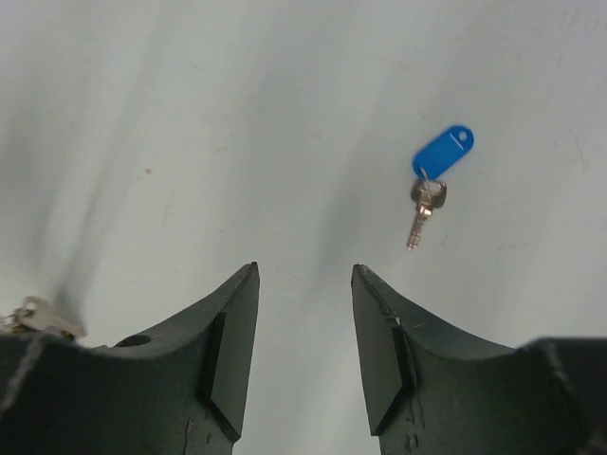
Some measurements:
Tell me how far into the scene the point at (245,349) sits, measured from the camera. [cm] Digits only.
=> 11.6
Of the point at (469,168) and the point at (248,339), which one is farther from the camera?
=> point at (469,168)
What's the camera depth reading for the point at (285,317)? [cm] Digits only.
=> 28.5
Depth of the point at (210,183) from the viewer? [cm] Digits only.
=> 28.7
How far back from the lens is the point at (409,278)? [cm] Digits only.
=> 27.7
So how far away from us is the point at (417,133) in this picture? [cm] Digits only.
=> 27.5
